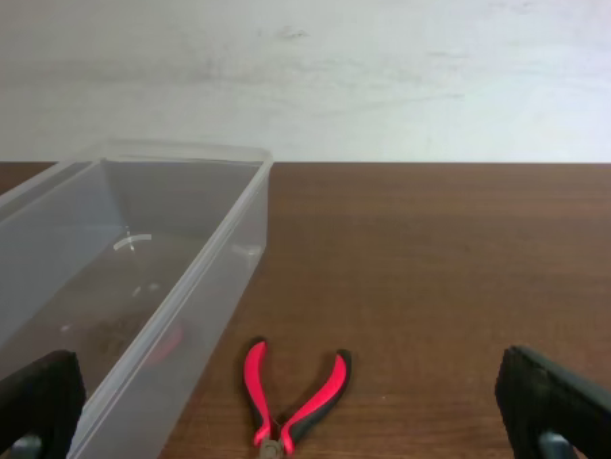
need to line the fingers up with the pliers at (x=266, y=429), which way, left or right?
left
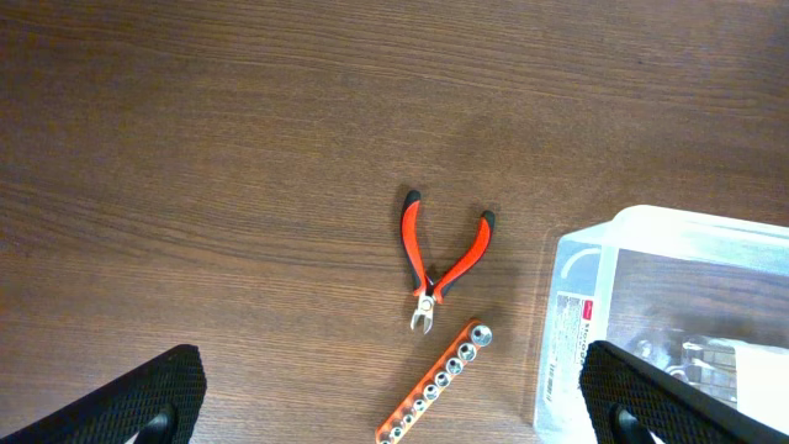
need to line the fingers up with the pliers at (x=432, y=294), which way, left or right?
right
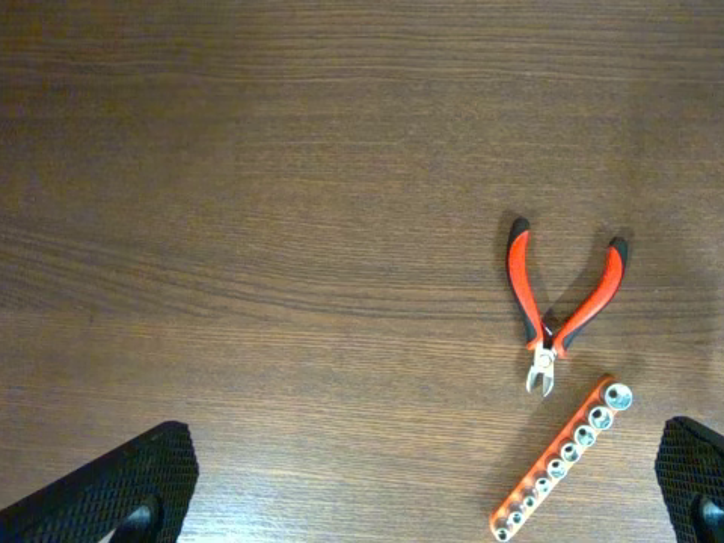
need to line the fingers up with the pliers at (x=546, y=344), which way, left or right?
right
